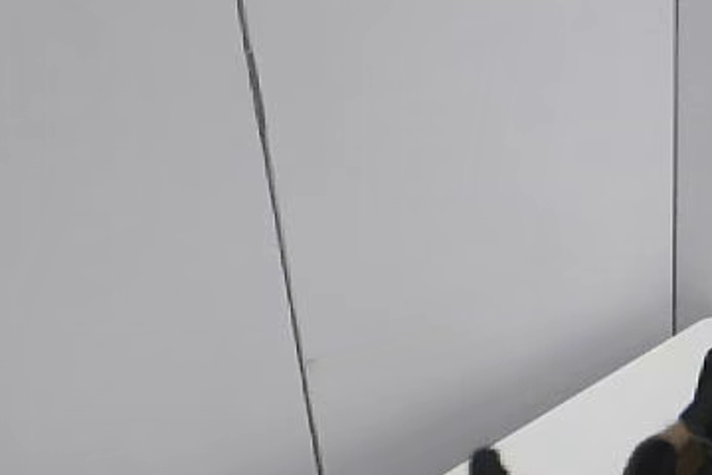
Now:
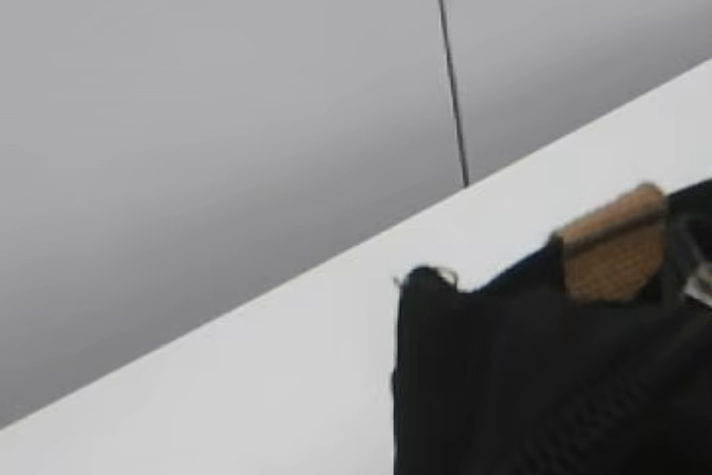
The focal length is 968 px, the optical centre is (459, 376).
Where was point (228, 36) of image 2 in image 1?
[98, 412]
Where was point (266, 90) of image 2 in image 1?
[132, 457]
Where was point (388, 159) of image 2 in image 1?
out of view
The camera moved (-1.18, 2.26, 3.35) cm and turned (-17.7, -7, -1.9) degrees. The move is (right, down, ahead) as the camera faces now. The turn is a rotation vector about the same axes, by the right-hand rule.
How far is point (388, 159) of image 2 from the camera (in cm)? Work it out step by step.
Same point in image 1: out of view, so can't triangulate
Depth by eye ≈ 61.1 cm
